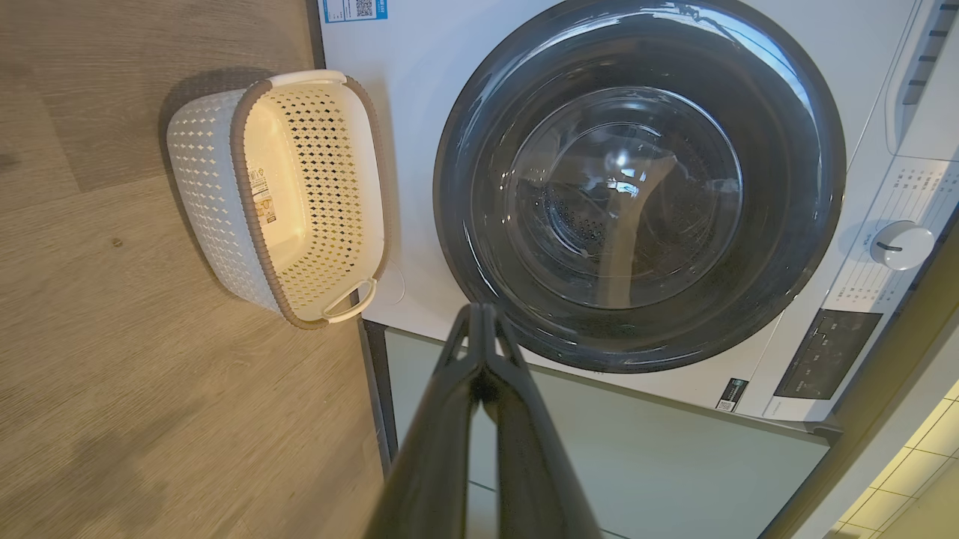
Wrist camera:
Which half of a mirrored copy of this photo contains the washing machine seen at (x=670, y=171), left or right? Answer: Left.
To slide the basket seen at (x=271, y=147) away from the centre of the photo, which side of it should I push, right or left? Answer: Right.
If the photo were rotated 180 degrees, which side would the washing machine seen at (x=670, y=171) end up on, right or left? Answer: Left.
